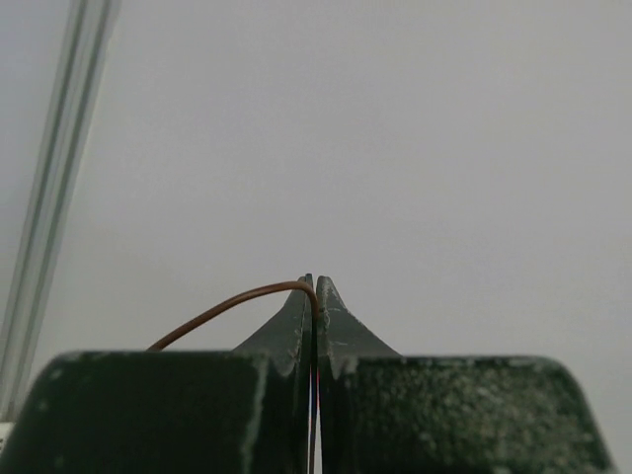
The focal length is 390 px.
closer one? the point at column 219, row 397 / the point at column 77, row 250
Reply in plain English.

The point at column 219, row 397 sits closer.

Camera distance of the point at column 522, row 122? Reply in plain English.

Approximately 34.4 cm.

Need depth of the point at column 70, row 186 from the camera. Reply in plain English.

The point at column 70, row 186 sits about 47.5 cm away.

